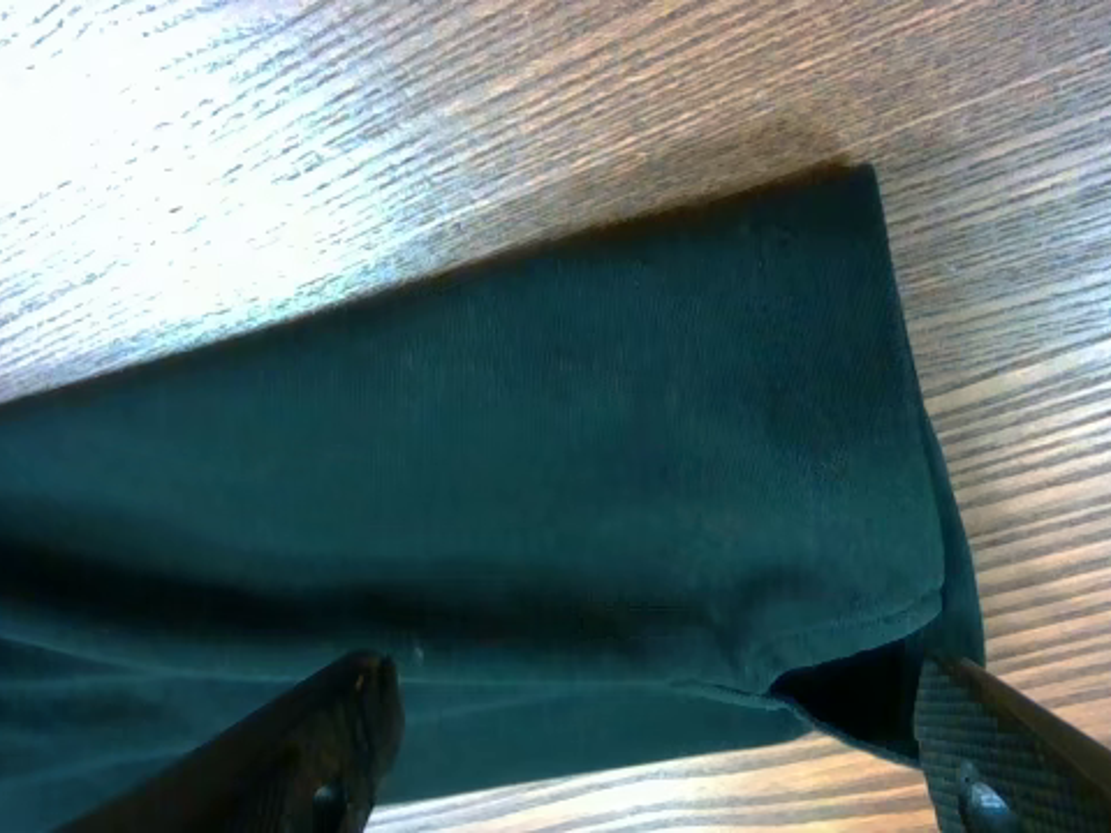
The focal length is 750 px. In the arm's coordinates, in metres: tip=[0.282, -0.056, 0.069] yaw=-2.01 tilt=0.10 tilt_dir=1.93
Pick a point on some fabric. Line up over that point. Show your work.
Fabric: at (558, 475)
Spot straight below the gripper: (684, 414)
Offset right in the image ≈ -0.028 m
Offset up in the image ≈ -0.019 m
Image right, in the arm's axes = (cos(yaw), sin(yaw)) = (cos(-2.01), sin(-2.01)) = (-0.425, -0.905)
Image up, in the arm's axes = (-sin(yaw), cos(yaw)) = (0.905, -0.425)
Move = offset right × image right + offset up × image up = -0.028 × (-0.425, -0.905) + (-0.019) × (0.905, -0.425) = (-0.005, 0.033) m
Target = tip + move = (0.282, -0.056) + (-0.005, 0.033) = (0.277, -0.023) m
Length of the move = √((-0.005)² + 0.033²) = 0.033 m
Lined up to begin with (within 0.02 m)? 0.033 ≥ 0.02, so no
